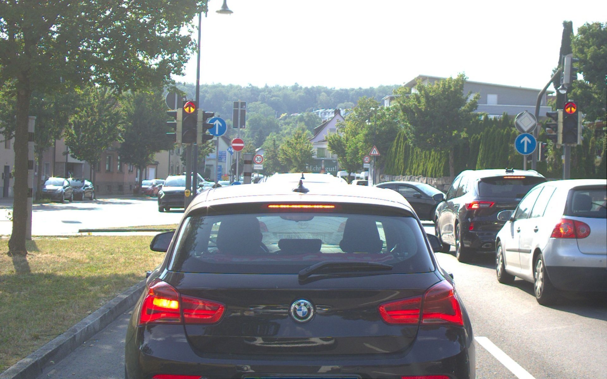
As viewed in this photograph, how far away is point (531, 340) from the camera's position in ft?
33.0

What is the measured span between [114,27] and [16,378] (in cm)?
1023

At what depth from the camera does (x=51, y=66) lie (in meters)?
15.5

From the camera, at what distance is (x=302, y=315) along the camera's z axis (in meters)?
4.92

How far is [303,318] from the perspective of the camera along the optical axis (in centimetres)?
491

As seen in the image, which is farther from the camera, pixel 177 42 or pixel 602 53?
pixel 602 53

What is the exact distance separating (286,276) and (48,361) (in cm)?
363

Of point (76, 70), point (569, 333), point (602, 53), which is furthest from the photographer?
point (602, 53)

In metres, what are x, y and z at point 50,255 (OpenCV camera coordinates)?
(-4.19, 1.16, 18.09)

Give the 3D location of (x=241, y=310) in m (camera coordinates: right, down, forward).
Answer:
(-0.28, 0.56, 4.93)

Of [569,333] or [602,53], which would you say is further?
[602,53]

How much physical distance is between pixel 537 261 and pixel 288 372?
29.0 feet

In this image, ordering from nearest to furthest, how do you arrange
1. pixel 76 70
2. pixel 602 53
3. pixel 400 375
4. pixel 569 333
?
pixel 400 375, pixel 569 333, pixel 76 70, pixel 602 53

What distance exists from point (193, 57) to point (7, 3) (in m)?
2.92

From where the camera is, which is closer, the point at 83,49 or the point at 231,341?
the point at 231,341

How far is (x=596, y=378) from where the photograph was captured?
8.09 metres

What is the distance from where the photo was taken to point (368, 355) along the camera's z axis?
487 cm

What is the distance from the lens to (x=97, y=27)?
18.2 meters

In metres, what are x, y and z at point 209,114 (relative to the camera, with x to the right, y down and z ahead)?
(-2.45, -1.88, 28.88)

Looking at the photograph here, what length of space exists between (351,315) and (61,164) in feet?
248

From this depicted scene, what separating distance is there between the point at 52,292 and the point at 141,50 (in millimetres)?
5024

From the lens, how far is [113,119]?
3023 inches

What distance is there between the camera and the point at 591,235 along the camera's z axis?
11867 mm
